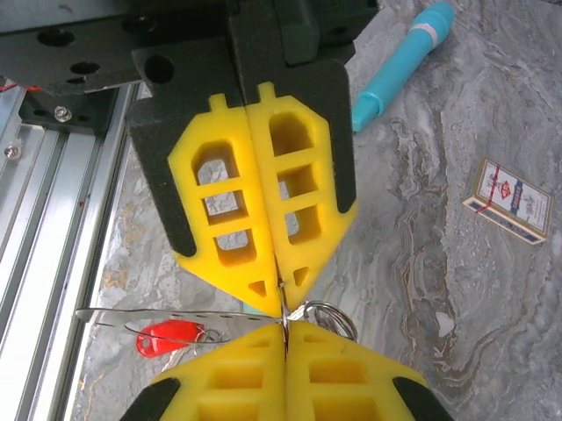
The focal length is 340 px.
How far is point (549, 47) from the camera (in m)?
0.516
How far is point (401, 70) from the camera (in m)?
0.382
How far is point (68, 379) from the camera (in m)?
0.232
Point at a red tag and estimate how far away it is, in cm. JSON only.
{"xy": [182, 331], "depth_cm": 25.1}
